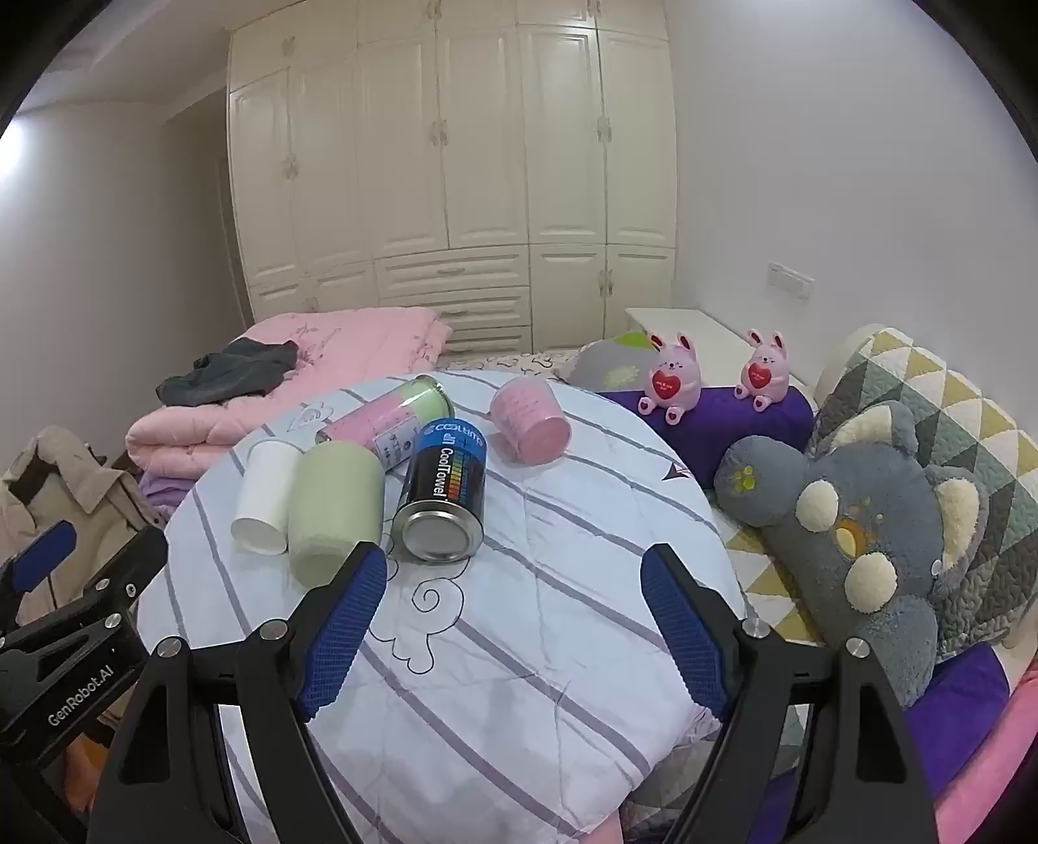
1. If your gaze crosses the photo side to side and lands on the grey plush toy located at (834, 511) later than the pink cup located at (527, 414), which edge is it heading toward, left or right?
right
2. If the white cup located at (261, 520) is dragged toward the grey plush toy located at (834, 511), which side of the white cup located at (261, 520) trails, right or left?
left
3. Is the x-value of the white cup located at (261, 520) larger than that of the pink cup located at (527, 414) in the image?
no
